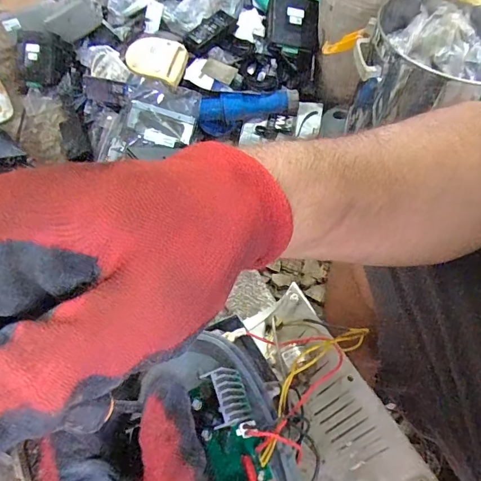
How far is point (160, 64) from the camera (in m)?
0.98
